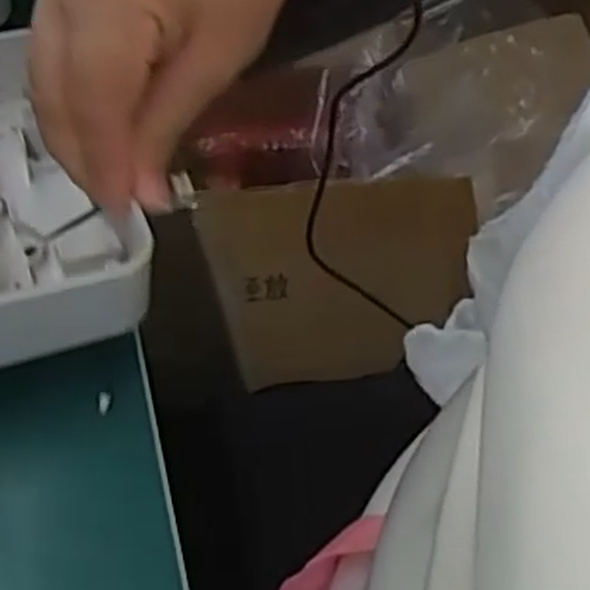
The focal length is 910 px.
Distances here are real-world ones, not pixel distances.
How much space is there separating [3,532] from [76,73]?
15.7 cm

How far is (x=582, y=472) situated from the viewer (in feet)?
0.79

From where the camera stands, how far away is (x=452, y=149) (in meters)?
0.78

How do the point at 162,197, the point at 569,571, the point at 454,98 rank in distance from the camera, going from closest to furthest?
1. the point at 569,571
2. the point at 162,197
3. the point at 454,98

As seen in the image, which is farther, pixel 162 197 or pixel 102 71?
pixel 162 197

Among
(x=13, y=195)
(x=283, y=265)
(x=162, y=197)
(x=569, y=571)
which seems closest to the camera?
(x=569, y=571)

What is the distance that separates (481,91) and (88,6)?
24.93 inches

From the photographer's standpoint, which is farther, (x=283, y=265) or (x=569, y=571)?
(x=283, y=265)

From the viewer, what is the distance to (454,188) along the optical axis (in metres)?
0.74

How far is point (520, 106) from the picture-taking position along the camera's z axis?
811mm

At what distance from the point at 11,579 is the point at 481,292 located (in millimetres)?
226

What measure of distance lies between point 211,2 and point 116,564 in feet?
0.62

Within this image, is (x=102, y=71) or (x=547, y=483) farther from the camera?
(x=102, y=71)

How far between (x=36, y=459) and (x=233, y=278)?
0.41 m

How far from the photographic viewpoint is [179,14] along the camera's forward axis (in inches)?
11.02

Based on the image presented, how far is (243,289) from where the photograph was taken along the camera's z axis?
728 mm

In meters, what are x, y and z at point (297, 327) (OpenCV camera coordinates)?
(0.002, 0.025, 0.736)

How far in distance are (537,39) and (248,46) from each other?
580 mm

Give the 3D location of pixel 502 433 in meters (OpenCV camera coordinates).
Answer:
(0.059, 0.039, 0.265)

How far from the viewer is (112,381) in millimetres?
340

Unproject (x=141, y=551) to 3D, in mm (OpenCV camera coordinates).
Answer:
(-53, 87, 319)

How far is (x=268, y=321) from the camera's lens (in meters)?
0.73

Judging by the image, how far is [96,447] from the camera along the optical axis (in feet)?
1.09
